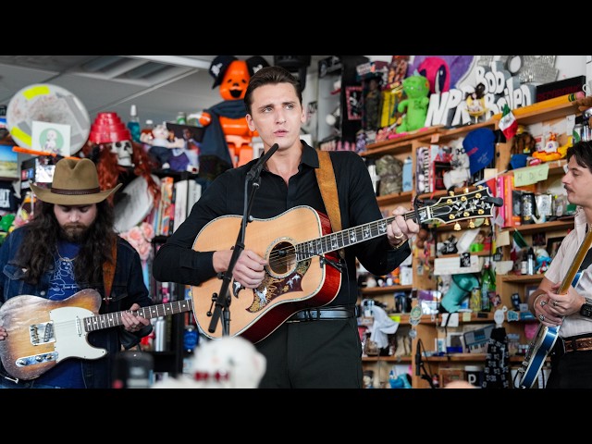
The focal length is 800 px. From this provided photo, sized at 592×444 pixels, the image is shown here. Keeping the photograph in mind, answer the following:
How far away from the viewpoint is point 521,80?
5086 mm

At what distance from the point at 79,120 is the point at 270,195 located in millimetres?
3253

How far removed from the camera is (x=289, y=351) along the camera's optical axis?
2.36 metres

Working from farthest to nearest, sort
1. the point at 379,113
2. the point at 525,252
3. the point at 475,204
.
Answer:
the point at 379,113 → the point at 525,252 → the point at 475,204

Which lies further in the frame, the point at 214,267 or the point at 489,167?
the point at 489,167

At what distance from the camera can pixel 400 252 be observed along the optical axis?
7.88 ft

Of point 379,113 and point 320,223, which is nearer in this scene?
point 320,223

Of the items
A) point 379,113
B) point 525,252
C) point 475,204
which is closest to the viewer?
point 475,204

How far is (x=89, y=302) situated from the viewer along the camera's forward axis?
3.36m

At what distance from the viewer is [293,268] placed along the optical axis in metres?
2.53

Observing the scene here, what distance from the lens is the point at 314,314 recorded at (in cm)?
240

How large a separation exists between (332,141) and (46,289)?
3580 millimetres

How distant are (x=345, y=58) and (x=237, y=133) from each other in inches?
44.4

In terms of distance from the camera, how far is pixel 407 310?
5750 mm

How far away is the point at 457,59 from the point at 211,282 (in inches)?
138

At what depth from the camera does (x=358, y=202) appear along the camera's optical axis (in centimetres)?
254

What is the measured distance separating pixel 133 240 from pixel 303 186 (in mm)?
3012

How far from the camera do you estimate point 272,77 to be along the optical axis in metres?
2.61

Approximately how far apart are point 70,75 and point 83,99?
2.30 feet

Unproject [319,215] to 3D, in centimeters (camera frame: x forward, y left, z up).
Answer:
(252, -7, 2)

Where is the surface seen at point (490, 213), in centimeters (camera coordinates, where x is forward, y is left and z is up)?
(231, -56, 3)

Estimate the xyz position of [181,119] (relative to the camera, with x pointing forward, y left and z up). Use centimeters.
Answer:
(624, 89, 79)

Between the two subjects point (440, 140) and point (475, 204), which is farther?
point (440, 140)
